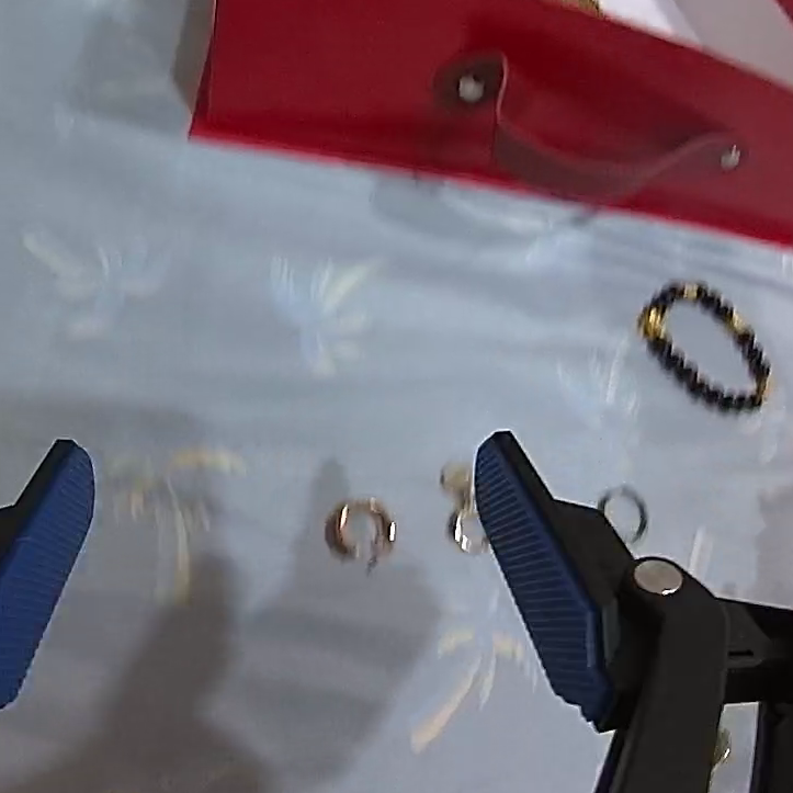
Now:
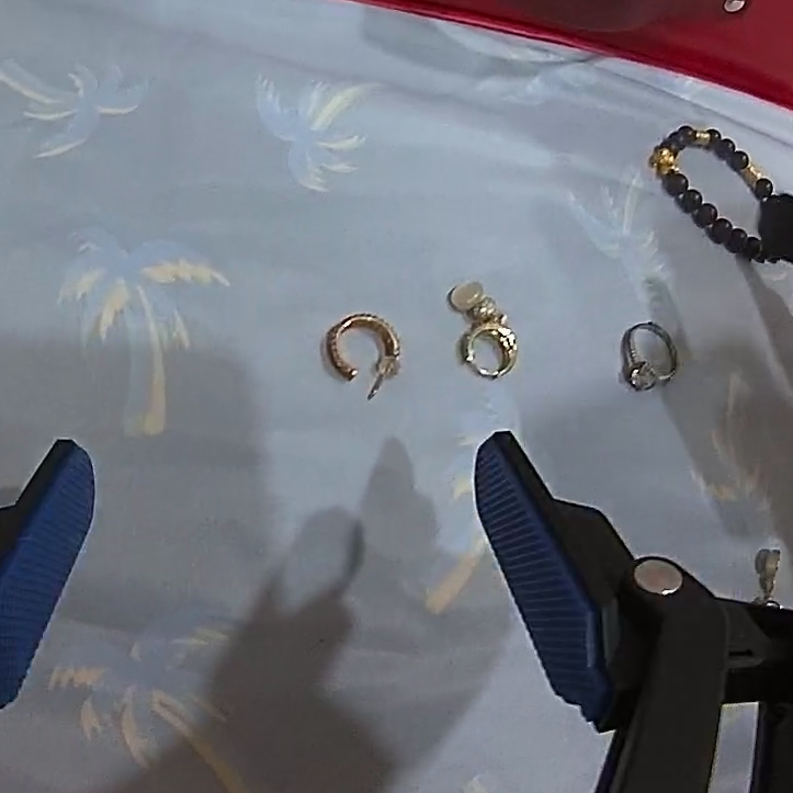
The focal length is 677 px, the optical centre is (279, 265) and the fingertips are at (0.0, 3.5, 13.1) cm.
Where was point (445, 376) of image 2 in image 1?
[435, 553]
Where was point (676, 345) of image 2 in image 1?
[648, 506]
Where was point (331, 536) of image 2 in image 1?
[330, 685]
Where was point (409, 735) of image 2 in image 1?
out of view
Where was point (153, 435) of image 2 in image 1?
[178, 604]
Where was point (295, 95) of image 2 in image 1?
[307, 275]
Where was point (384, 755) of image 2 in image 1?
out of view
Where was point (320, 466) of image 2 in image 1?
[323, 629]
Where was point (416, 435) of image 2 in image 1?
[407, 603]
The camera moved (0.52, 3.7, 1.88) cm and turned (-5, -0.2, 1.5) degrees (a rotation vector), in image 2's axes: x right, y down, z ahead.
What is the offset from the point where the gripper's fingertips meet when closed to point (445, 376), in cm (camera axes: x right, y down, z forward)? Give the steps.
In image 1: (435, 553)
Lens distortion: too large to triangulate
Depth by eye ≈ 16.9 cm
Right of the camera ≈ 4.3 cm
Down from the camera ≈ 2.9 cm
Offset = (right, down, depth) − fingertips = (4.3, 2.9, 16.9) − (0.0, 3.5, 13.1) = (4.3, -0.6, 3.8) cm
Would the fingertips close on that exact spot? no
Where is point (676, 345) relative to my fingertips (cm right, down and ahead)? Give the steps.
In image 1: (648, 506)
Lens distortion: too large to triangulate
Depth by eye ≈ 18.4 cm
Right of the camera ≈ 12.4 cm
Down from the camera ≈ 2.5 cm
Offset = (right, down, depth) − fingertips = (12.4, 2.5, 18.4) − (0.0, 3.5, 13.1) = (12.4, -1.0, 5.3) cm
Would the fingertips close on that exact spot? no
